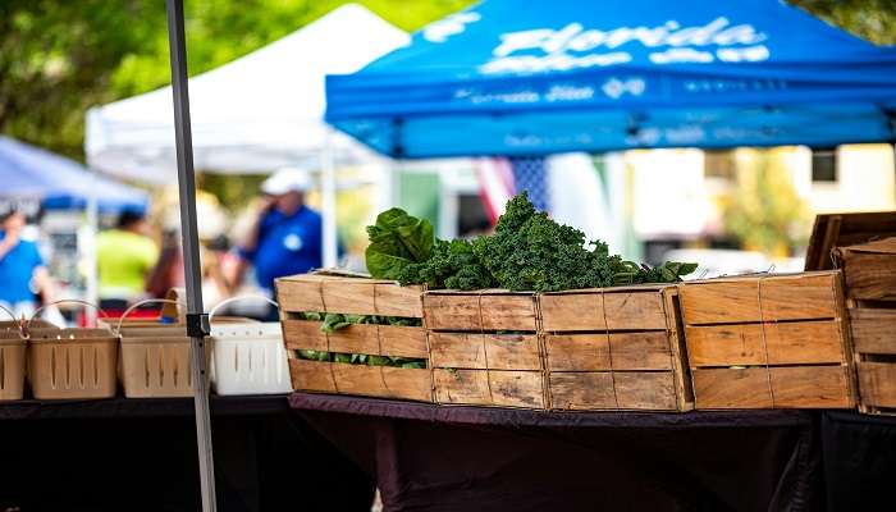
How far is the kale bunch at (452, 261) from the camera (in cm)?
466.8
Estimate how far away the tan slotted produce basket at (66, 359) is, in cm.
519.1
